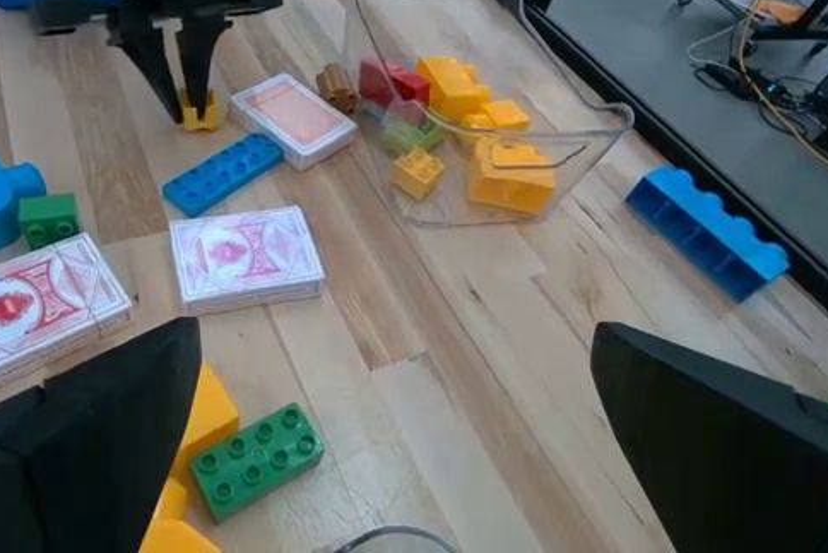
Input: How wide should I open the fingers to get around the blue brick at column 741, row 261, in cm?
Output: Around 4.7 centimetres across.
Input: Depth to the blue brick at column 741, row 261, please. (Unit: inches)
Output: I'd say 17.5 inches.
